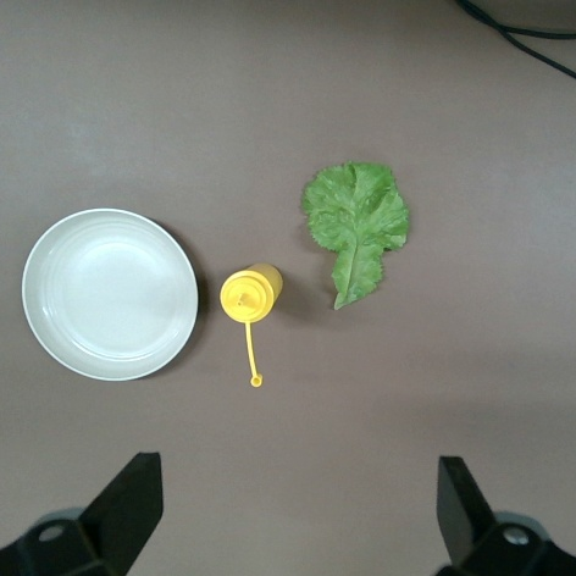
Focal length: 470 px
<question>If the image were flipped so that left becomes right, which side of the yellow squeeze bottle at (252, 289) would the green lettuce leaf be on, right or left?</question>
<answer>left</answer>
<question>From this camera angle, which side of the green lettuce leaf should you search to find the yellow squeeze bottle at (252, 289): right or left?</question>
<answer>left</answer>
